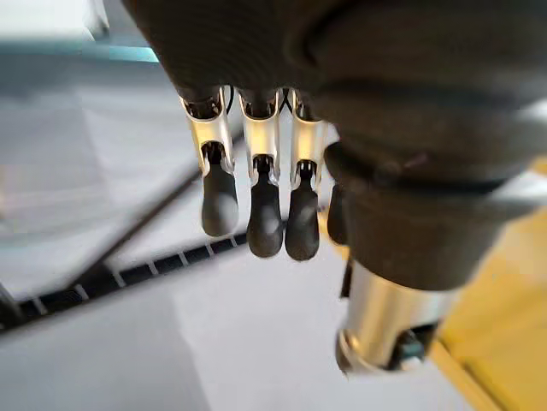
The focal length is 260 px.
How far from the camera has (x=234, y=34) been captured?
6.2 centimetres

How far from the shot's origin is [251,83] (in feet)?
0.238

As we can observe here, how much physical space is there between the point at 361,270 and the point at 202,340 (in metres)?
0.706

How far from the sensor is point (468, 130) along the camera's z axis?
48 millimetres

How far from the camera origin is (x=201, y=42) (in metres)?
0.065

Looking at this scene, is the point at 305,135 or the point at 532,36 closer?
the point at 532,36

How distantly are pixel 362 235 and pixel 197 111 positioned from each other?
92mm

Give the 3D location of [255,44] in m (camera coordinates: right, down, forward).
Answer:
(-0.006, -0.041, 0.063)

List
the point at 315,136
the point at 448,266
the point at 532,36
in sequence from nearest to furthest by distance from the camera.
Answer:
1. the point at 532,36
2. the point at 448,266
3. the point at 315,136

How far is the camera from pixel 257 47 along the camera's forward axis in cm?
6.3

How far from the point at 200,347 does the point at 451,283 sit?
2.356 ft

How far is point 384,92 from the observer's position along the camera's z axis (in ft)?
0.171

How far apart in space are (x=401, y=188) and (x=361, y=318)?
5.5 cm

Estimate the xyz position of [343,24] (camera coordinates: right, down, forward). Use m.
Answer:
(0.012, -0.037, 0.051)

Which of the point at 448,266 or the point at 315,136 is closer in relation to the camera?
the point at 448,266

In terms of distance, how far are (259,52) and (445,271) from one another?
72 millimetres

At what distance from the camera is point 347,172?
2.55 inches

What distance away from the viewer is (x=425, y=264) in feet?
0.207

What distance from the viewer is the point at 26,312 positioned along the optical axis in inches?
14.06

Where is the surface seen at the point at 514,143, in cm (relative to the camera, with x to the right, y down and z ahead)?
(4.3, -1.3, 4.7)

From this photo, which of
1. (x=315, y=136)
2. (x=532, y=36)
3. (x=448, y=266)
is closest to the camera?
(x=532, y=36)

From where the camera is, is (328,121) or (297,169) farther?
(297,169)

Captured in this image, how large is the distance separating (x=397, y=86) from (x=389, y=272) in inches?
1.76
